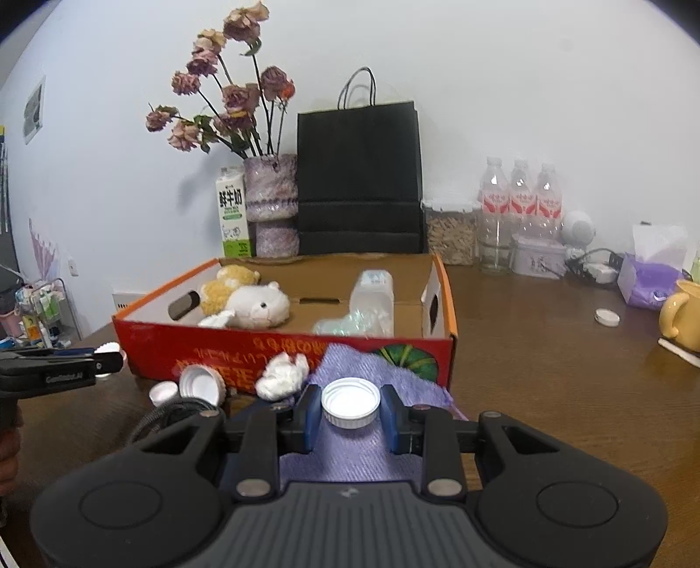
The smaller white cap seen at [350, 402] and point [192, 125]: which one is nearer to the camera?
=> The smaller white cap seen at [350, 402].
At what distance from the camera does point [183, 307] appear?
=> 38.6 centimeters.
Quick one: point [84, 239] nearer the lens than point [596, 303]? (yes/no)
=> No.
Checking: how far is point [614, 417] from my camera right now?
=> 20.6 centimeters.
When you look at this photo, can you tell me which of the two, point [467, 495] or point [299, 351], is positioned farther away from the camera that took it?
=> Point [299, 351].
